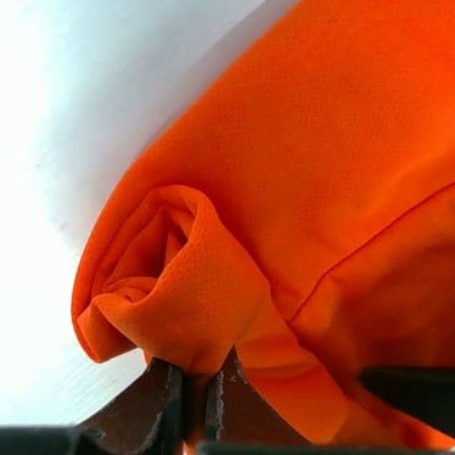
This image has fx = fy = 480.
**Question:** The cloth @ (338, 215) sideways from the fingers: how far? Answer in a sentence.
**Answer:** To be in line with the cloth @ (338, 215), the fingertips should slide 4.7 centimetres to the right.

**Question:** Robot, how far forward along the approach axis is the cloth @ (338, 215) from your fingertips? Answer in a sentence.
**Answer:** In the gripper's forward direction, the gap from the tips to the cloth @ (338, 215) measures 5.2 centimetres.

